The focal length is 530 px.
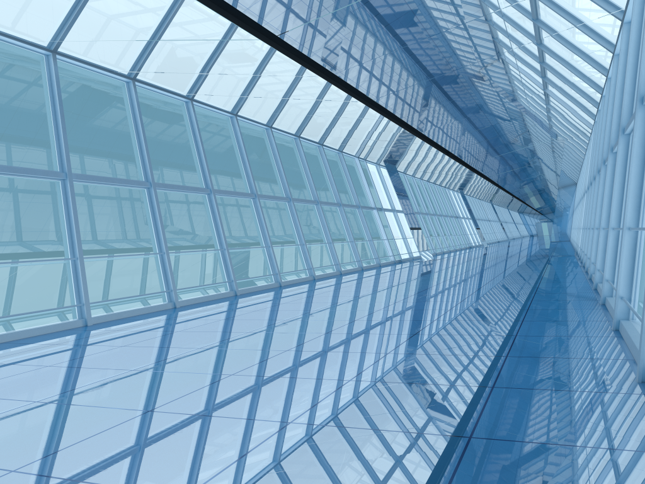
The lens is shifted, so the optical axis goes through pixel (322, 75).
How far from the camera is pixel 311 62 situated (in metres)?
8.46

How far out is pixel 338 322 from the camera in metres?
6.66

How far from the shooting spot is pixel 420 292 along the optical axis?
9828 mm

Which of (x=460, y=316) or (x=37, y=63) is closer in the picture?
(x=460, y=316)

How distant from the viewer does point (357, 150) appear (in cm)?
2032

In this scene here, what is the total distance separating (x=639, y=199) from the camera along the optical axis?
5413 mm

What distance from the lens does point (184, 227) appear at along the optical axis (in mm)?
41973

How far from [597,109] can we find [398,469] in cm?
1647

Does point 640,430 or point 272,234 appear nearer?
point 640,430

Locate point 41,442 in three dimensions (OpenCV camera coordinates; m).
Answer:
(-1.55, 2.02, 2.94)

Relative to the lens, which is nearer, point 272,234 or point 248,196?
point 248,196

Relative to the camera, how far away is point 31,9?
274 inches

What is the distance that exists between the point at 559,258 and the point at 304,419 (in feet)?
60.1

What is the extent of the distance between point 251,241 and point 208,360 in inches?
1347

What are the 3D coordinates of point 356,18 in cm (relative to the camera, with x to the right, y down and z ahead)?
(45, -75, 700)

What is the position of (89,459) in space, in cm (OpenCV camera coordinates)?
(-116, 192, 267)

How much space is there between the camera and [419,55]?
8.79 meters

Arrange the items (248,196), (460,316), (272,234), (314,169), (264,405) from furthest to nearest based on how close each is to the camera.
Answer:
(314,169) > (272,234) > (248,196) > (460,316) > (264,405)

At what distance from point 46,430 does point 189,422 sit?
848mm

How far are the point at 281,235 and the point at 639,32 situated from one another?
31.9 m

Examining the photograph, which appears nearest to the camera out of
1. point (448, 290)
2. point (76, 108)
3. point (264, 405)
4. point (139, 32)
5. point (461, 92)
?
point (264, 405)

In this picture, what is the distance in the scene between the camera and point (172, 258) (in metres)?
41.8

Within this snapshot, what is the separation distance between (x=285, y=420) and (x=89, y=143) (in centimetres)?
5137
